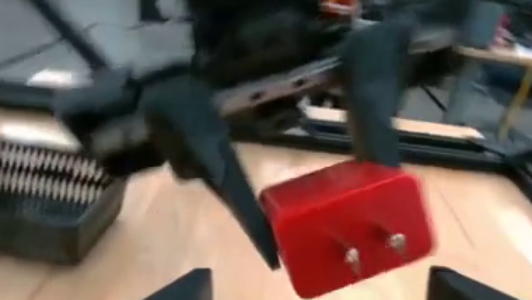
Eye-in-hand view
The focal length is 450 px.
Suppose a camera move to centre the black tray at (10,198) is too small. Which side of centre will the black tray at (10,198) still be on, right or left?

left

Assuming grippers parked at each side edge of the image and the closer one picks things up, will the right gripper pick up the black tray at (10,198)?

no

